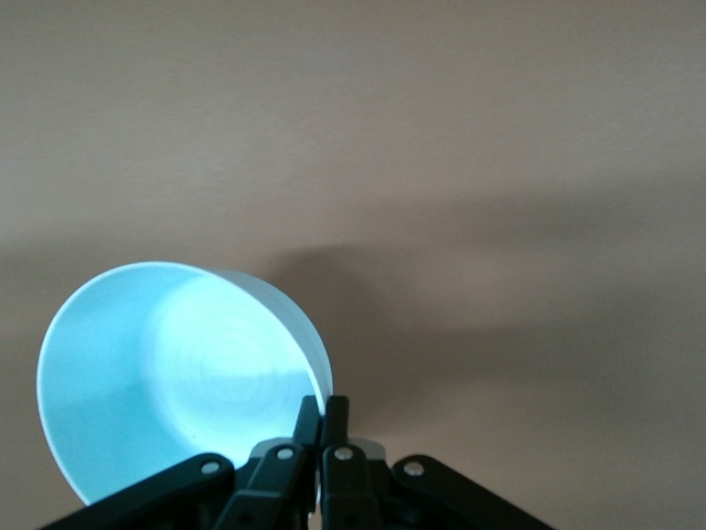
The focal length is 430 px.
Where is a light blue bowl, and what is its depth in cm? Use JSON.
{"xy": [172, 361], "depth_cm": 19.6}
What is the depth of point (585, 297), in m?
0.234
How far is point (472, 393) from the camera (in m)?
0.249
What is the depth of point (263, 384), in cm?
19.5
